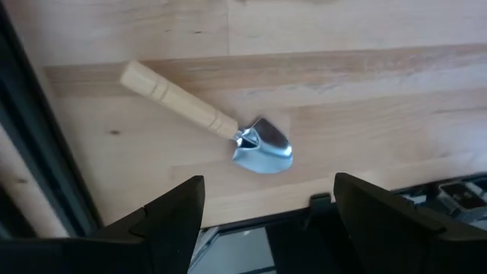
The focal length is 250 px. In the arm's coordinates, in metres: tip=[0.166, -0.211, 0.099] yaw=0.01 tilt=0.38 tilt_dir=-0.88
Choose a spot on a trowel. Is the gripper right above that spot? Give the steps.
Trowel: pixel (208, 121)
Where the gripper would land: (225, 85)
Offset right in the picture: about -0.017 m
Offset up in the picture: about -0.021 m
Picture right, in the arm's axes = (cos(yaw), sin(yaw)) = (cos(0.01), sin(0.01)) = (1.000, 0.010)
Picture up, in the arm's axes = (-sin(yaw), cos(yaw)) = (-0.010, 1.000)
Move = offset right * picture right + offset up * picture up = -0.017 * (1.000, 0.010) + (-0.021) * (-0.010, 1.000) = (-0.017, -0.021) m
Goal = tip + move = (0.166, -0.211) + (-0.017, -0.021) = (0.149, -0.232) m
Distance to move = sqrt((-0.017)^2 + (-0.021)^2) = 0.027 m
Lined up (within 0.02 m)? 0.027 >= 0.02, so no
